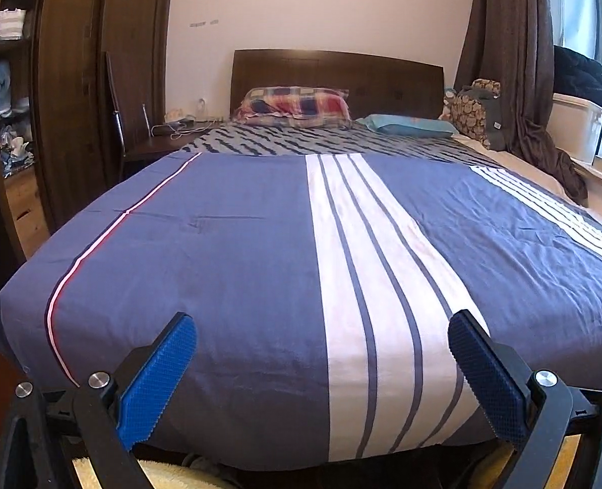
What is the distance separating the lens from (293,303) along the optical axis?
0.371m

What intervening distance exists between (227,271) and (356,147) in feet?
3.089

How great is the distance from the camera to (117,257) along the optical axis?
0.432 metres

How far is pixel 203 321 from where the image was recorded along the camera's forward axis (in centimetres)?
33.8

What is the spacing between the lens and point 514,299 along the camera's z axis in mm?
354

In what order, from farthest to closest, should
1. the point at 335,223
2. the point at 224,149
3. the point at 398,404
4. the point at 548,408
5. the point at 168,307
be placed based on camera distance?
the point at 224,149, the point at 335,223, the point at 168,307, the point at 398,404, the point at 548,408

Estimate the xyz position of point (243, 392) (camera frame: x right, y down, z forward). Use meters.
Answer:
(-0.064, 0.160, 0.306)

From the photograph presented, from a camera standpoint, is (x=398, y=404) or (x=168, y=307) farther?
(x=168, y=307)

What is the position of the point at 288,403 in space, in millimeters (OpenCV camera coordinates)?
(-16, 174, 309)

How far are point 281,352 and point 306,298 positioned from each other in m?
0.085

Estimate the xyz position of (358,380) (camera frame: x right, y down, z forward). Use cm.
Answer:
(5.9, 14.5, 30.5)

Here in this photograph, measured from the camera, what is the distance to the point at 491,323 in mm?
326

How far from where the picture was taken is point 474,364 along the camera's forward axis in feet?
0.275

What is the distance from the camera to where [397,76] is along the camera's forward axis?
1.802 metres

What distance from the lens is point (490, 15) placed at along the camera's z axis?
1337 mm

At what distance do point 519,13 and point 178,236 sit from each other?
189.6 cm

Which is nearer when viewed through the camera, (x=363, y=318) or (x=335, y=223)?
(x=363, y=318)

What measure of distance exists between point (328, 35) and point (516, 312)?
205.3cm

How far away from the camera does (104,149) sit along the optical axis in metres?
1.387

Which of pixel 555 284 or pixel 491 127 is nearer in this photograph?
pixel 555 284

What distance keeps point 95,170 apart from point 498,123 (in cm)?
227.8

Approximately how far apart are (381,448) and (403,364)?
18.6cm

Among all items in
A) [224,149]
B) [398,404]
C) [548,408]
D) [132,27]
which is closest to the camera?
[548,408]
